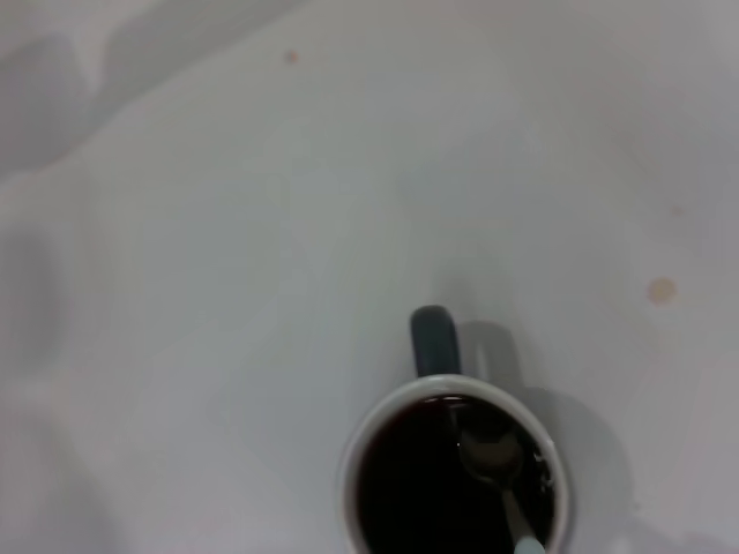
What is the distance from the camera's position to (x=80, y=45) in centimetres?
45.9

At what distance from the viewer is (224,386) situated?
1.195 feet

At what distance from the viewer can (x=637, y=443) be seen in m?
0.32

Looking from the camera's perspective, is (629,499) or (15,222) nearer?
(629,499)

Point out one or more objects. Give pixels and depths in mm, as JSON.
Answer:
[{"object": "cup", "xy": [433, 342], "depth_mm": 283}]

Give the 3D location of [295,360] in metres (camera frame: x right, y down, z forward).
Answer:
(-0.043, 0.042, 0.361)

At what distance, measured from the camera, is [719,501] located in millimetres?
307

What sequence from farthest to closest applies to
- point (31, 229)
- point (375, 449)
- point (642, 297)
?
point (31, 229), point (642, 297), point (375, 449)

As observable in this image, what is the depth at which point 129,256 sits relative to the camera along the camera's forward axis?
0.40 m

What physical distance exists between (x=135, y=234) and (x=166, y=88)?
98mm

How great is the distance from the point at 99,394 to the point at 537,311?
234 millimetres

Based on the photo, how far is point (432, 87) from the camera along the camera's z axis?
1.309 feet

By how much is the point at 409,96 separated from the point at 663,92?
0.445 ft

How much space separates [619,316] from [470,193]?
0.10 m

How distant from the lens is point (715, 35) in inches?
14.86

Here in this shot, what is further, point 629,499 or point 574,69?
point 574,69

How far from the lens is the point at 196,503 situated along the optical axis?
347 mm

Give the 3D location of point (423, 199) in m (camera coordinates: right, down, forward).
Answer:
(0.025, -0.043, 0.377)
